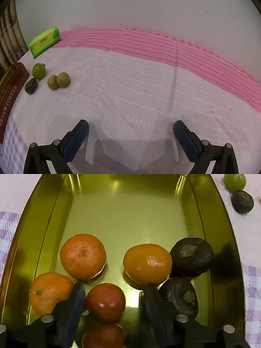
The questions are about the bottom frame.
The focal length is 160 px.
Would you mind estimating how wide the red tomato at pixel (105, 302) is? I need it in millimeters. about 30 millimeters
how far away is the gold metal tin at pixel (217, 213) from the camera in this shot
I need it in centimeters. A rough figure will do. about 13 centimeters
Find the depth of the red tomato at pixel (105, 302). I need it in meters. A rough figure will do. about 0.11 meters
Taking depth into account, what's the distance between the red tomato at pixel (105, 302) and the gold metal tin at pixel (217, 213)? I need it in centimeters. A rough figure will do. about 13 centimeters
